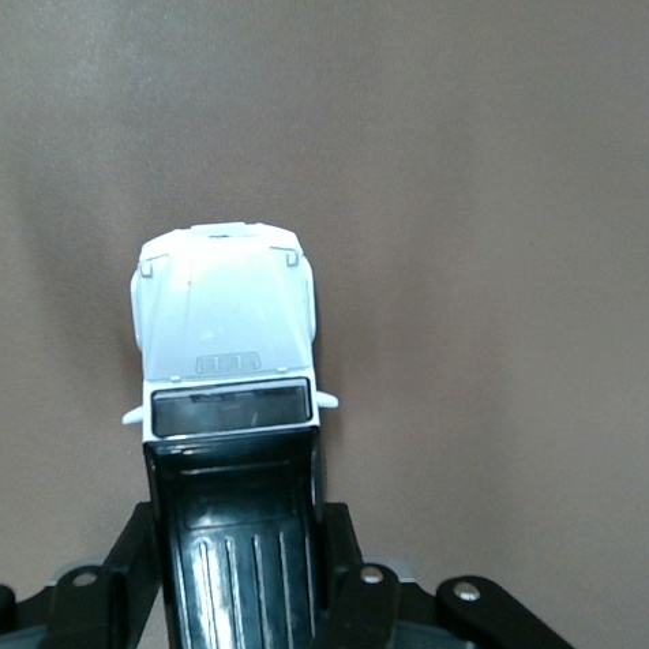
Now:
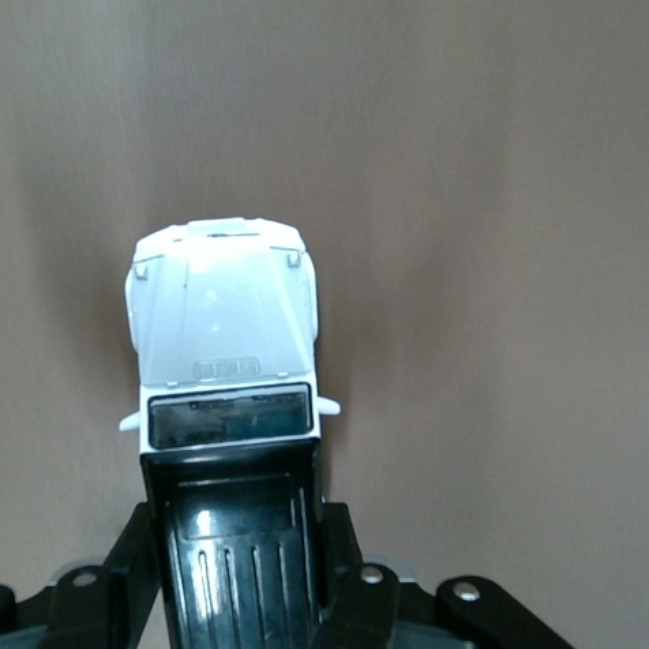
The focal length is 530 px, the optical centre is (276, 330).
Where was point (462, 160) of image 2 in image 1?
[461, 489]
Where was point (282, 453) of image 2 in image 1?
moved
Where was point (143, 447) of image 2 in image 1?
moved
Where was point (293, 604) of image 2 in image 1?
moved
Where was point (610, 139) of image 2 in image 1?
[585, 460]
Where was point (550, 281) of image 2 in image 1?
[546, 575]
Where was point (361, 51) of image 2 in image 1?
[370, 418]
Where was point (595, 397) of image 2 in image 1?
out of view
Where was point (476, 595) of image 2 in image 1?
on the gripper
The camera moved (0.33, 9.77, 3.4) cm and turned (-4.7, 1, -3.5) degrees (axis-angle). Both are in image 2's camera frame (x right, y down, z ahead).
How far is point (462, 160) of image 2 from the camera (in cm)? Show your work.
Match in image 1: (461, 489)
Lens distortion: small
With the camera's turn undone = (461, 489) rotated by (4.7, -1, 3.5) degrees = (438, 452)
Disparity in y = 452 − 160 = 292 px
Pixels from centre = 452 − 330 = 122 px
Depth = (focal length × move down − pixels from centre × move ahead) ÷ disparity = (530 × 9.77 − 122 × 3.4) ÷ 292 = (5178.1 − 414.8) ÷ 292 = 4763.3 ÷ 292 = 16.3 cm
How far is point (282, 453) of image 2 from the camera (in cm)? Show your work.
Match in image 1: it moved, so can't triangulate
Depth ≈ 13.5 cm
